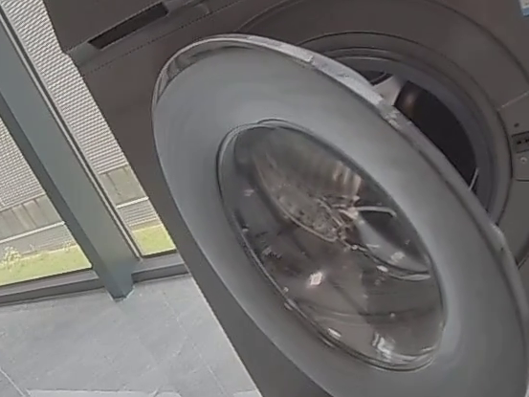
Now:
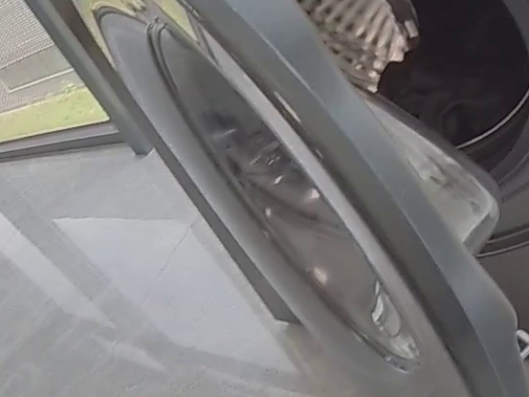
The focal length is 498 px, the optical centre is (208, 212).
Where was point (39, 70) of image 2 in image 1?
[18, 219]
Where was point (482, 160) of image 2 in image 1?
hidden
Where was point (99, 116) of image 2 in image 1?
[79, 264]
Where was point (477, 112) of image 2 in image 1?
hidden
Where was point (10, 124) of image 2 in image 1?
out of view
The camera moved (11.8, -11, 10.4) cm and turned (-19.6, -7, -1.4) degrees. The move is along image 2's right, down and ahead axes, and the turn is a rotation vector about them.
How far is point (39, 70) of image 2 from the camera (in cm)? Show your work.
Match in image 1: (18, 219)
Lens distortion: too large to triangulate
Estimated depth ≈ 176.8 cm
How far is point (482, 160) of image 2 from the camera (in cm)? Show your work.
Match in image 1: hidden, so can't triangulate
Estimated depth ≈ 45.0 cm
